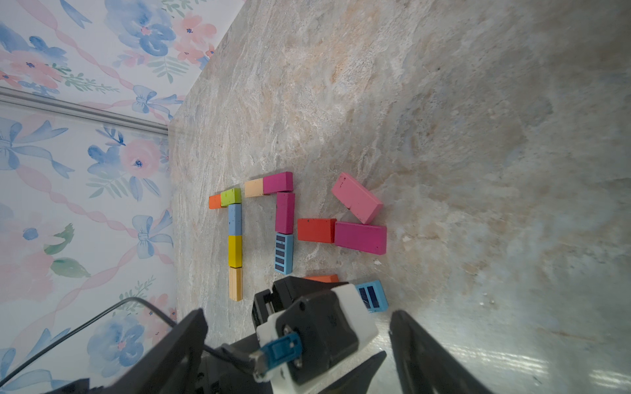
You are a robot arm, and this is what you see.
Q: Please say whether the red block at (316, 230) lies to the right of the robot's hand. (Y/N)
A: Y
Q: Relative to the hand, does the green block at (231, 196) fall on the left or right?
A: left
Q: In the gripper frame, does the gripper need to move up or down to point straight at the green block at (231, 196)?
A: To aim directly at the green block at (231, 196), the end effector must shift, in its own frame, down.
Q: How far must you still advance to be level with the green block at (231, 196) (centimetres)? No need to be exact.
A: 36 centimetres or so.
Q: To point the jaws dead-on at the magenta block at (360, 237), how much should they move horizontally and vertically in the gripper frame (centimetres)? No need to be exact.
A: The gripper should go 7 centimetres right and 7 centimetres down.
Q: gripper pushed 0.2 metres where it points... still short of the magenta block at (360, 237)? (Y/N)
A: N
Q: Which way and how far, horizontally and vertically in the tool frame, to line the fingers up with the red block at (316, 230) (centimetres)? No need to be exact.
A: To center the red block at (316, 230) on the tool axis, the gripper moves 2 centimetres right and 9 centimetres down.
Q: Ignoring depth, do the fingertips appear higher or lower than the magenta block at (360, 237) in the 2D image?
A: In the 2D image, the fingertips appear lower than the magenta block at (360, 237).
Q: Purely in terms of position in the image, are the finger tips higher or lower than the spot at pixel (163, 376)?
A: The finger tips are higher in the image.
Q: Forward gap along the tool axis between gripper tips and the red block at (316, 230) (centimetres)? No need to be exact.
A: About 19 centimetres.
